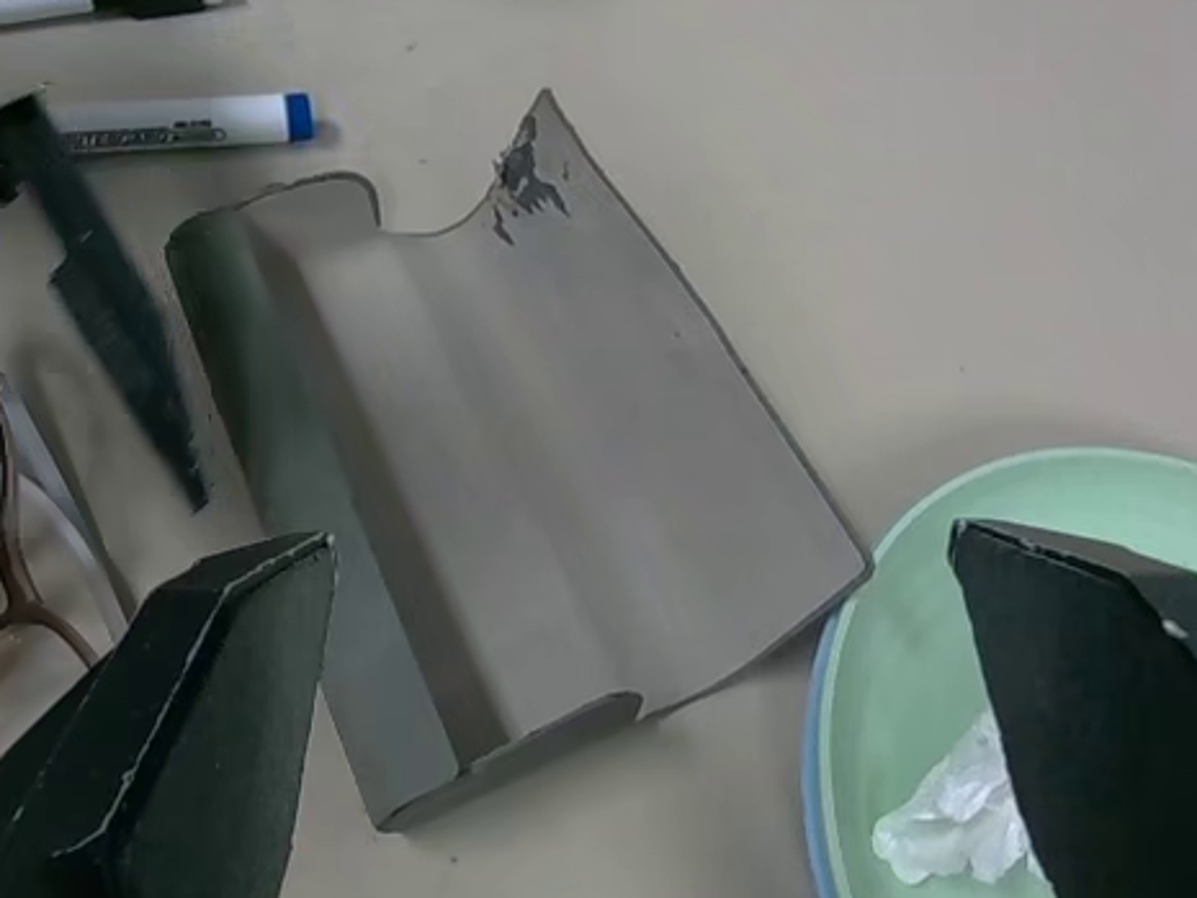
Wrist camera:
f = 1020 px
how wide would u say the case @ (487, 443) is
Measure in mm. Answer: Something like 113mm.
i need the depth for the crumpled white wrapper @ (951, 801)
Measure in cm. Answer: 19.8cm or so.
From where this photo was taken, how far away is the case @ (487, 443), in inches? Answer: It's 9.6in away.
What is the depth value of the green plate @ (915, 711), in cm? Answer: The camera is 21.8cm from the green plate @ (915, 711).
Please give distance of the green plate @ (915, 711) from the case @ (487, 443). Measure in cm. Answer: They're about 11.3cm apart.
